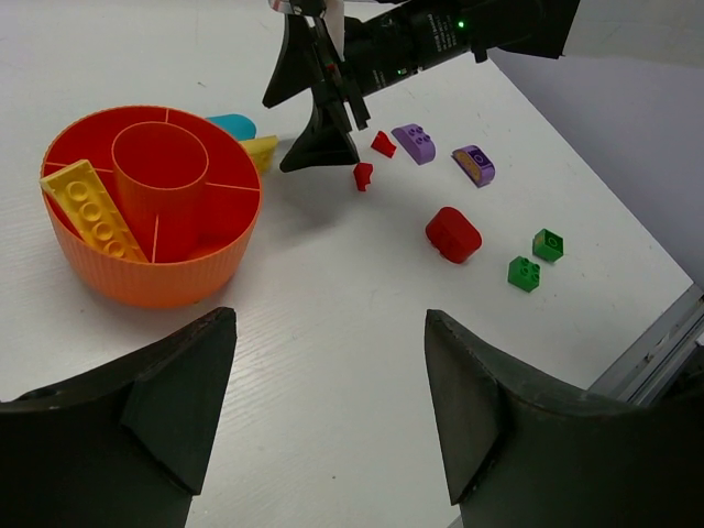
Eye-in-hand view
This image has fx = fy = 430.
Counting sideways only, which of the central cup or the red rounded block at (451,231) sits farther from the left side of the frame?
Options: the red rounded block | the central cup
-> the red rounded block
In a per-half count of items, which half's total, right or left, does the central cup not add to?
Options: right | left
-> right
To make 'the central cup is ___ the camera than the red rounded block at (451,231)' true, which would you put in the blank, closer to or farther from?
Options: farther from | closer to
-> closer to
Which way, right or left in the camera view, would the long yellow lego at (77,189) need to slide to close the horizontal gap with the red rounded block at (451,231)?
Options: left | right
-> right
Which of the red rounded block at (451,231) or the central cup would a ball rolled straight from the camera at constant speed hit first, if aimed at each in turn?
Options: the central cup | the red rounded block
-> the central cup
